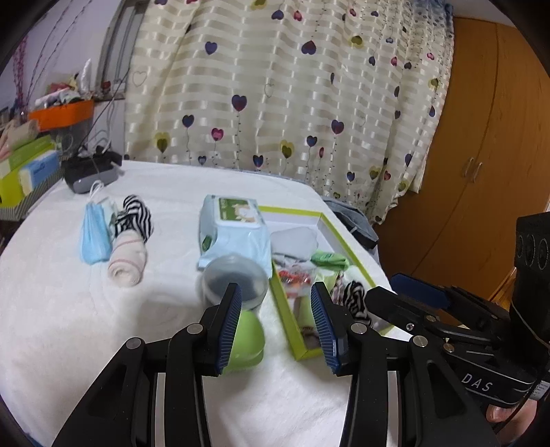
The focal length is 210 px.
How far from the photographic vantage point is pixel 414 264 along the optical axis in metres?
0.907

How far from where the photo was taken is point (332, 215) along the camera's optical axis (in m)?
0.544

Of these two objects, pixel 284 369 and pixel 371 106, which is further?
pixel 371 106

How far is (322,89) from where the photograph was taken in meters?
0.638

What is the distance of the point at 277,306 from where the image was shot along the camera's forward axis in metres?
0.267

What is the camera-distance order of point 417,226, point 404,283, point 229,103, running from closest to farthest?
point 404,283
point 229,103
point 417,226

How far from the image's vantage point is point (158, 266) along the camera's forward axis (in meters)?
0.265

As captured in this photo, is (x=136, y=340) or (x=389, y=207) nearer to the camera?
(x=136, y=340)

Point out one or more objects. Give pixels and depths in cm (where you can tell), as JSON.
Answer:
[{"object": "folded blue face mask", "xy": [93, 234], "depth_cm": 21.6}, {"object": "black-and-white striped sock", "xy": [137, 216], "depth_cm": 25.9}, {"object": "green round container", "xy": [249, 338], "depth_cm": 16.3}, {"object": "rolled cream sock", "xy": [127, 259], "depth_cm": 20.7}, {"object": "clear lidded jar", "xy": [235, 279]}, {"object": "white-covered table", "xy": [86, 309]}]

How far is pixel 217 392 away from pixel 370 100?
1.032 meters

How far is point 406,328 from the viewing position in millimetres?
100

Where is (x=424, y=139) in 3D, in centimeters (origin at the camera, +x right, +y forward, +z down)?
(72.8, 76.4, -45.6)

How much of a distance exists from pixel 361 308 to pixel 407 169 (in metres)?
0.914

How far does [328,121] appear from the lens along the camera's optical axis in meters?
0.788

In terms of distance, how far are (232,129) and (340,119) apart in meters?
0.465

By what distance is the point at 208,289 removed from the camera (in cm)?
19.5

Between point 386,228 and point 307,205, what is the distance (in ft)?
2.522

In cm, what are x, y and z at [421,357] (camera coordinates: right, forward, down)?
(5.4, 5.4, 4.5)
